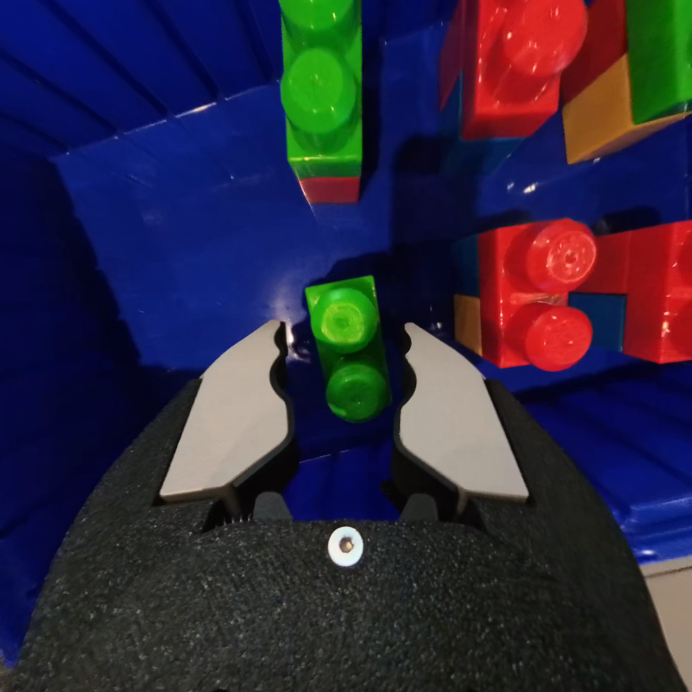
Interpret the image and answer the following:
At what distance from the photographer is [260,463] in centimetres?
6.5

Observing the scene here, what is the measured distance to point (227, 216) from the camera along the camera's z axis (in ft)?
0.594

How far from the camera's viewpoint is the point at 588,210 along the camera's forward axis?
0.578 ft

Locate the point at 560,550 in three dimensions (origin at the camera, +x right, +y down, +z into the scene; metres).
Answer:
(0.038, 0.036, 0.051)

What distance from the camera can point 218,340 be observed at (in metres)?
0.197

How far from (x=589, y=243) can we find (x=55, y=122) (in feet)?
0.848

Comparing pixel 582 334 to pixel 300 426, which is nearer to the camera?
pixel 582 334

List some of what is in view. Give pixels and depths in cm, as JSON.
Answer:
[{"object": "blue bin", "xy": [187, 232], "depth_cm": 18.3}, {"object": "green two-stud block", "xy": [346, 348], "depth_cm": 11.7}]

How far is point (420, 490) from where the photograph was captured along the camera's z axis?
7.0 centimetres

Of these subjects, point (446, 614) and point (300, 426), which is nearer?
point (446, 614)

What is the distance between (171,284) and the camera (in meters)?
0.190

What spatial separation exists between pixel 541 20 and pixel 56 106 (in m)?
0.212

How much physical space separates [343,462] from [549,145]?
233mm

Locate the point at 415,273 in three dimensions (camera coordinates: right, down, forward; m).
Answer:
(0.044, -0.046, 0.186)

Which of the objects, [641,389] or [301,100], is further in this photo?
[641,389]

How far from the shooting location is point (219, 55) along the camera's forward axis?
5.54 inches

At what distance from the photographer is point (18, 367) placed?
144mm

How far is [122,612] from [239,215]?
187mm
